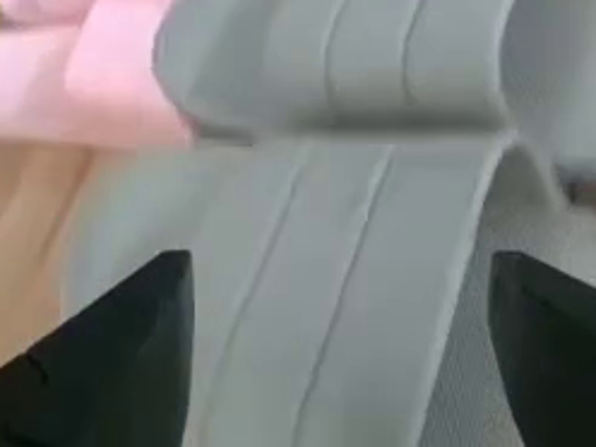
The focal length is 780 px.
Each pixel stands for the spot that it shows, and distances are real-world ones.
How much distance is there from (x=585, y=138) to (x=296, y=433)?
10.2 centimetres

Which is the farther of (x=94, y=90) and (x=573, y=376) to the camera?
(x=94, y=90)

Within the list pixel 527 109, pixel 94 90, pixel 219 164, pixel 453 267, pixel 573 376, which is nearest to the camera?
pixel 573 376

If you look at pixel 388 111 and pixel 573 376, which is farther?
pixel 388 111

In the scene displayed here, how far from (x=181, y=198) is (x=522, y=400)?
0.482ft

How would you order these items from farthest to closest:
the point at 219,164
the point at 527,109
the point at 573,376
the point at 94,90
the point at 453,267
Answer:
the point at 94,90, the point at 219,164, the point at 527,109, the point at 453,267, the point at 573,376

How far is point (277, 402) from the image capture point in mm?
164

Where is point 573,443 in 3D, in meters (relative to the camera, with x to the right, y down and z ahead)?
(0.029, 0.023, 0.085)

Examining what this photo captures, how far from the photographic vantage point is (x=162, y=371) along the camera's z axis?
3.48 inches

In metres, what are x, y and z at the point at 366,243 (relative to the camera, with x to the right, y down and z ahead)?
(0.014, 0.004, 0.167)

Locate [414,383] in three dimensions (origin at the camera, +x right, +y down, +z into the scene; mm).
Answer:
(21, 29, 147)

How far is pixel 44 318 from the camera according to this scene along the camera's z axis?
1.454ft

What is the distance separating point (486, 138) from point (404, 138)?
20 mm

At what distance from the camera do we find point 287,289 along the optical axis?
0.567 ft

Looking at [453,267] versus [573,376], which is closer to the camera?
[573,376]

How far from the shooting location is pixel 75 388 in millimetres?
70

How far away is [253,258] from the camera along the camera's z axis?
182mm

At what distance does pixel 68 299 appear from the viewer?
0.758 ft

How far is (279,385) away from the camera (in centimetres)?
16.5

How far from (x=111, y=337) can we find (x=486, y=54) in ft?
0.417

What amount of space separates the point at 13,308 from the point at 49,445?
418 mm

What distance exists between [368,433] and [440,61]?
0.087 metres

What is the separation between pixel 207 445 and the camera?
0.174m
